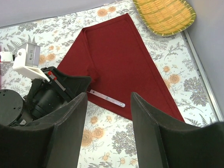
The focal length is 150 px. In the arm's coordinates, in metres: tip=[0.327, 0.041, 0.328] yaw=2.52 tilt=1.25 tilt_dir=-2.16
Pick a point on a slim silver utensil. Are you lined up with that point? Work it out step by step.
Slim silver utensil: at (108, 99)
Where the gripper would land if it went straight down: (122, 123)
Gap right in the image ≈ -0.038 m
Gap up in the image ≈ 0.071 m
Image right, in the arm's axes = (cos(yaw), sin(yaw)) = (cos(2.52), sin(2.52)) = (-0.813, 0.582)
Image up, in the arm's axes = (-sin(yaw), cos(yaw)) = (-0.582, -0.813)
Move = gap right × image right + gap up × image up = -0.038 × (-0.813, 0.582) + 0.071 × (-0.582, -0.813) = (-0.010, -0.080) m
Goal = tip + move = (0.327, 0.041) + (-0.010, -0.080) = (0.317, -0.039) m
Distance to move = √((-0.010)² + (-0.080)²) = 0.081 m
Lined up (within 0.02 m)? 0.081 ≥ 0.02, so no
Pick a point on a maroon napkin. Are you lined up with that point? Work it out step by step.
Maroon napkin: at (117, 52)
Where the gripper would land if it went straight down: (122, 123)
Gap right in the image ≈ -0.010 m
Gap up in the image ≈ 0.232 m
Image right, in the arm's axes = (cos(yaw), sin(yaw)) = (cos(2.52), sin(2.52)) = (-0.813, 0.582)
Image up, in the arm's axes = (-sin(yaw), cos(yaw)) = (-0.582, -0.813)
Move = gap right × image right + gap up × image up = -0.010 × (-0.813, 0.582) + 0.232 × (-0.582, -0.813) = (-0.127, -0.194) m
Goal = tip + move = (0.327, 0.041) + (-0.127, -0.194) = (0.200, -0.153) m
Distance to move = √((-0.127)² + (-0.194)²) = 0.232 m
Lined up (within 0.02 m)? 0.232 ≥ 0.02, so no
